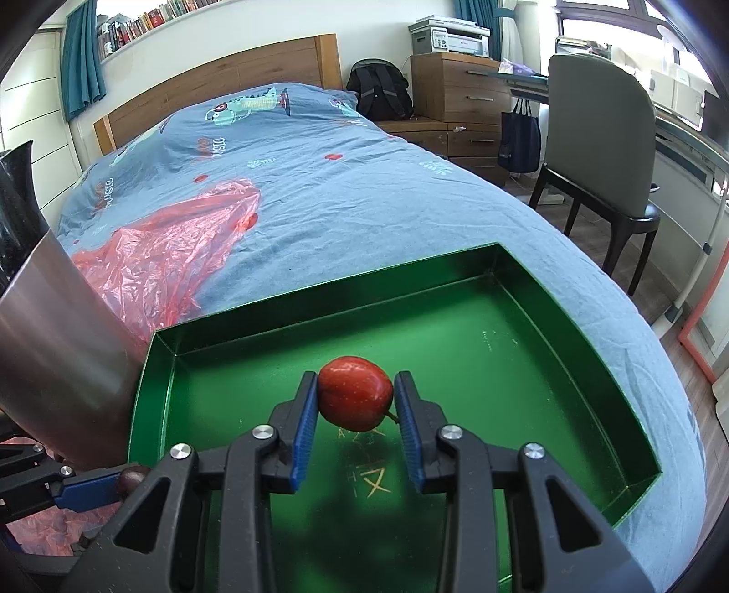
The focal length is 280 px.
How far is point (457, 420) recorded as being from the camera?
0.489 feet

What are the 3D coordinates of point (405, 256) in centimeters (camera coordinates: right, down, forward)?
(4.6, -4.7, 25.7)

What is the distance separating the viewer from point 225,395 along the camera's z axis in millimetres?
180

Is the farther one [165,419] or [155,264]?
[155,264]

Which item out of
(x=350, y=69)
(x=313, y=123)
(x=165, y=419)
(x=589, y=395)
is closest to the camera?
(x=589, y=395)

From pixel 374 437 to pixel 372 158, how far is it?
0.535 metres

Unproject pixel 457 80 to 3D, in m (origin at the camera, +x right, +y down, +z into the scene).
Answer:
(0.528, -1.176, 1.036)

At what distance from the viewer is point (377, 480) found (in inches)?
5.20

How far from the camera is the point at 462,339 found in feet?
0.613

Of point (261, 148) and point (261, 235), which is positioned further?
point (261, 148)

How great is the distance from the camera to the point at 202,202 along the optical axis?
429 mm

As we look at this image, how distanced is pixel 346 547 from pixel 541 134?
182.3cm

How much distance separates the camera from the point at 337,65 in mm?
1130

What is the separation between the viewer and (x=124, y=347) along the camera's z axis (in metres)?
0.160

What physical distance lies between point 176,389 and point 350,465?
15.1cm

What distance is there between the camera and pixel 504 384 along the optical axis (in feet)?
0.519

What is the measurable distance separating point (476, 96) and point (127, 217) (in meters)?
1.655
